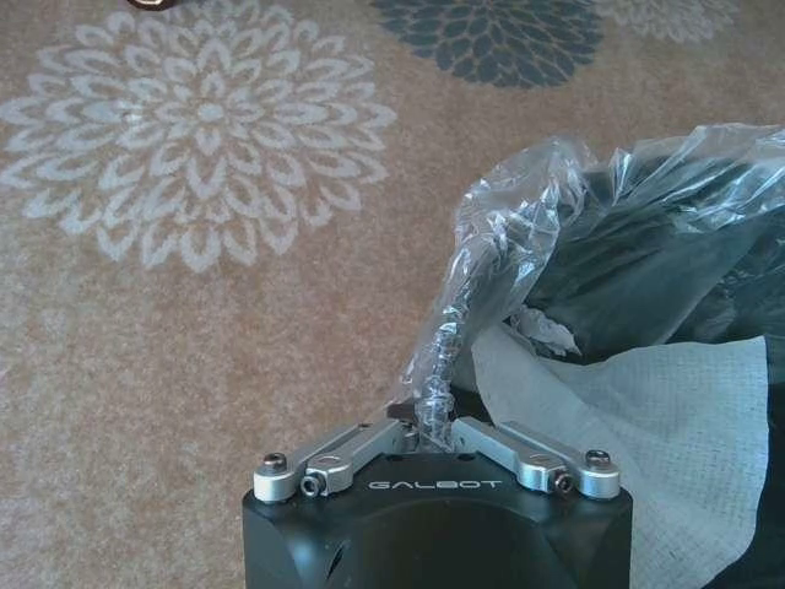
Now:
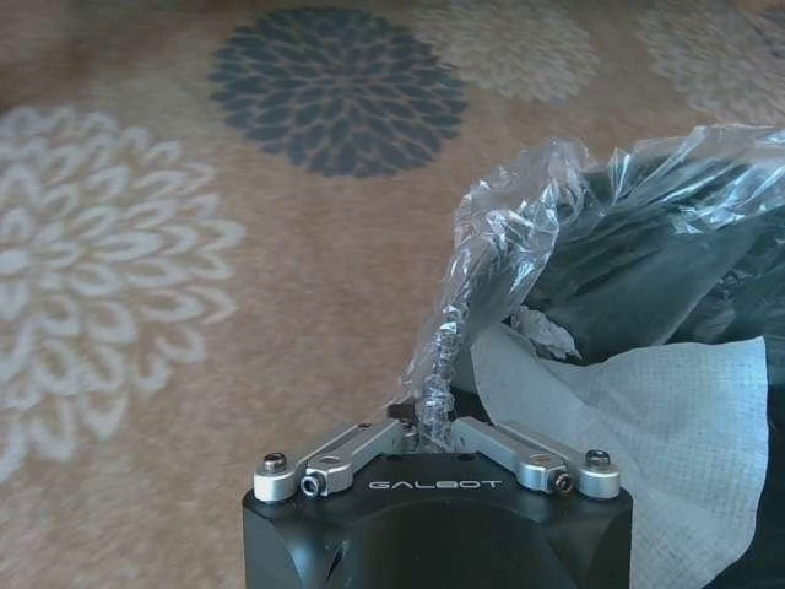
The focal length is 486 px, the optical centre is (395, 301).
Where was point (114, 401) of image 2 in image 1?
[287, 229]
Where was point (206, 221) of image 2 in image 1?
[364, 103]
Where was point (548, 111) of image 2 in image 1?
[681, 51]
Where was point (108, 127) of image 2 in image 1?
[286, 17]
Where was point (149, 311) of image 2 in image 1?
[315, 166]
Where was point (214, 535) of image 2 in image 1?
[362, 342]
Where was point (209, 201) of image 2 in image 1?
[367, 88]
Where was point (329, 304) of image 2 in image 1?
[466, 185]
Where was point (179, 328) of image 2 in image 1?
[341, 183]
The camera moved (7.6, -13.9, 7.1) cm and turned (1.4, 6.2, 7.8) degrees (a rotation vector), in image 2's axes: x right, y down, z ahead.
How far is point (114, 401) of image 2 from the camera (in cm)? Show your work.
In image 1: (287, 229)
Lens distortion: small
Corrected for the turn = (287, 229) rotated by (-1.4, -6.2, -7.8) degrees = (222, 258)
Disparity in y = 258 - 401 = -143 px
Pixels from centre = 258 - 301 = -43 px
Depth = (focal length * move down - pixels from centre * move ahead) / disparity = (486 * (-13.9) - (-43) * 7.1) / (-143) = (-6755.4 - (-305.3)) / (-143) = -6450.1 / (-143) = 45.1 cm
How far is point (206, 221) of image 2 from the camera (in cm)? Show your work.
In image 1: (364, 103)
Lens distortion: small
Corrected for the turn = (364, 103) rotated by (-1.4, -6.2, -7.8) degrees = (285, 123)
Disparity in y = 123 - 221 = -98 px
Pixels from centre = 123 - 301 = -178 px
Depth = (focal length * move down - pixels from centre * move ahead) / disparity = (486 * (-13.9) - (-178) * 7.1) / (-98) = (-6755.4 - (-1263.8)) / (-98) = -5491.6 / (-98) = 56.0 cm
